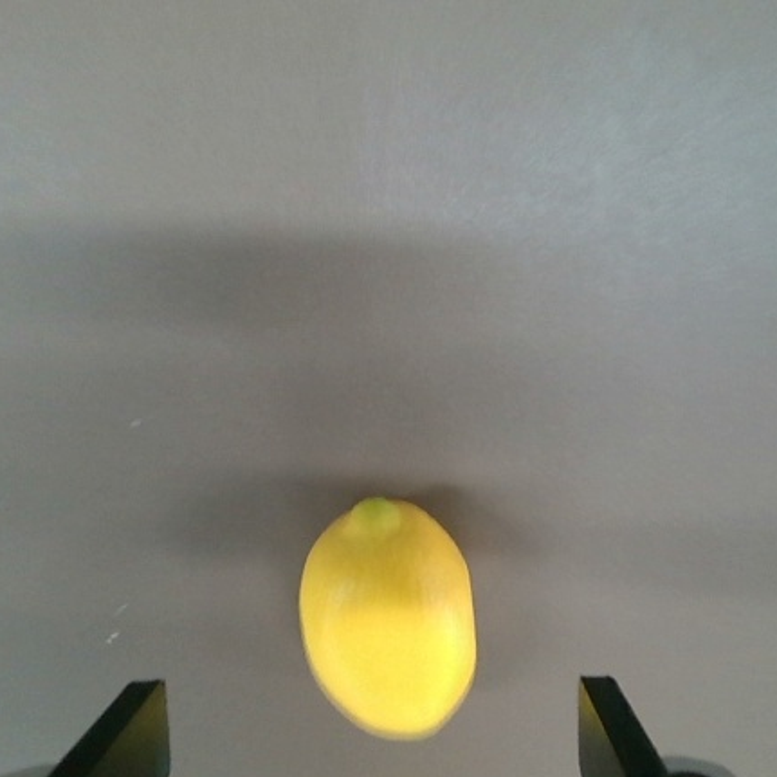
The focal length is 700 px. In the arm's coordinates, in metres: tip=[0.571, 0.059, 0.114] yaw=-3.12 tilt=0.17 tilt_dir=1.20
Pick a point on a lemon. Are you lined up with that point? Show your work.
Lemon: at (386, 619)
Going straight down, the gripper lands at: (398, 553)
Error right in the picture ≈ -0.003 m
Error up in the picture ≈ -0.020 m
Picture right, in the arm's axes = (cos(yaw), sin(yaw)) = (cos(-3.12), sin(-3.12)) = (-1.000, -0.022)
Picture up, in the arm's axes = (-sin(yaw), cos(yaw)) = (0.022, -1.000)
Move = error right × picture right + error up × picture up = -0.003 × (-1.000, -0.022) + (-0.020) × (0.022, -1.000) = (0.003, 0.020) m
Target = tip + move = (0.571, 0.059) + (0.003, 0.020) = (0.574, 0.079) m
Length of the move = √(0.003² + 0.020²) = 0.02022 m
Lined up (within 0.02 m)? 0.02022 ≥ 0.02, so no
